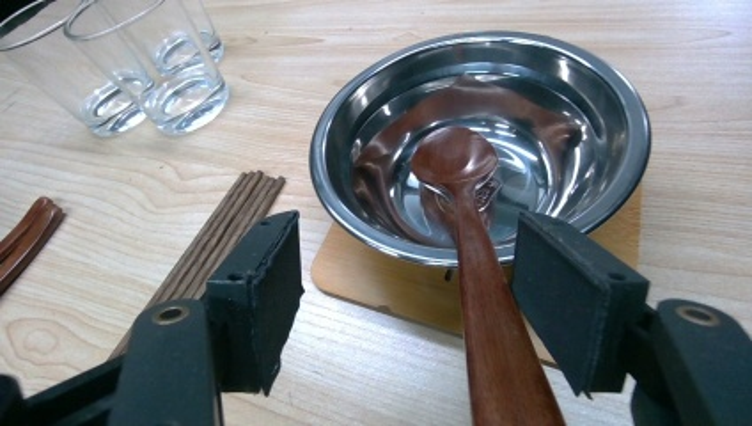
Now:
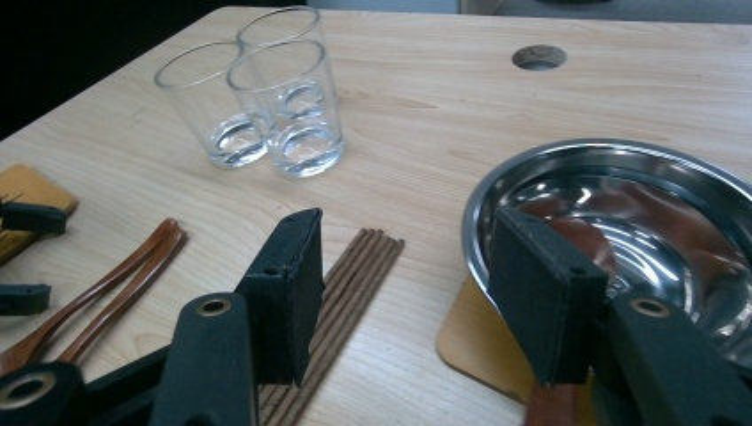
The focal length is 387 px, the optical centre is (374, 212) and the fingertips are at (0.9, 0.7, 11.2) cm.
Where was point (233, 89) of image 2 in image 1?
[73, 42]
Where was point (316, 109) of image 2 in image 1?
[197, 61]
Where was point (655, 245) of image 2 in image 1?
[513, 133]
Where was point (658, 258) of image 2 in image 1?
[518, 144]
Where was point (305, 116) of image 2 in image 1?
[185, 69]
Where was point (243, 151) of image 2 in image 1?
[125, 116]
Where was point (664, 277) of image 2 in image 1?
[527, 161]
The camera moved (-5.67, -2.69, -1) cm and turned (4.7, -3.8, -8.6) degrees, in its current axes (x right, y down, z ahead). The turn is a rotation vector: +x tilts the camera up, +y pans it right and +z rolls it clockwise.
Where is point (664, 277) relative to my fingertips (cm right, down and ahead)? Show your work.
Match in image 1: (527, 161)
Lens distortion: small
With the camera's turn undone = (527, 161) rotated by (-4.7, 3.8, 8.6) degrees = (560, 218)
Parallax in x = 560 - 664 = -104 px
Pixels from centre = 560 - 374 = 186 px
Depth = (focal length · move right - pixels from centre · move ahead) / parallax = (387 · (-5.67) - 186 · (-1)) / (-104) = (-2194.29 - (-186)) / (-104) = -2008.29 / (-104) = 19.3 cm
Right of the camera = (x - centre x) · depth / focal length = (664 - 374) · 19.3 / 387 = 14.5 cm
Down from the camera = (y - centre y) · depth / focal length = (277 - 212) · 19.3 / 387 = 3.2 cm
Offset = (right, down, depth) - fingertips = (14.5, 3.2, 19.3) - (0.9, 0.7, 11.2) = (13.6, 2.5, 8.1) cm
Would closing now pinch that exact spot? no
